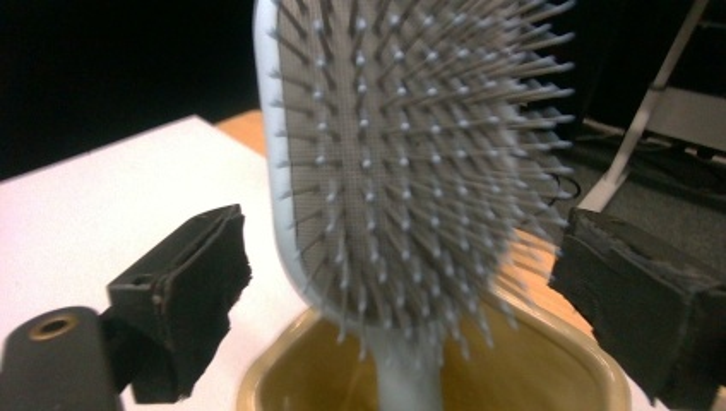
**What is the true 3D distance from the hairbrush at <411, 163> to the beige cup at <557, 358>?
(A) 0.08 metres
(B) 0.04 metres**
A

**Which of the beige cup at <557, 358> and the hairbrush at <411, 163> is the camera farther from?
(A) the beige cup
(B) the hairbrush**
A

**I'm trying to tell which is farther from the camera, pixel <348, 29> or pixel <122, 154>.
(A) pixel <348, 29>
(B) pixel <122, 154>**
B

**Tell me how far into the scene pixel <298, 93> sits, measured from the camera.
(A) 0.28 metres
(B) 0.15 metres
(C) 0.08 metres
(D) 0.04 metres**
C

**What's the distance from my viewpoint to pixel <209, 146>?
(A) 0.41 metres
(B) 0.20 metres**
A

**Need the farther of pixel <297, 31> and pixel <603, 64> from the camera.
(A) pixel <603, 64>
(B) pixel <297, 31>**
A

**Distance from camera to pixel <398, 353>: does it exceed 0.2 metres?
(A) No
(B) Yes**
A

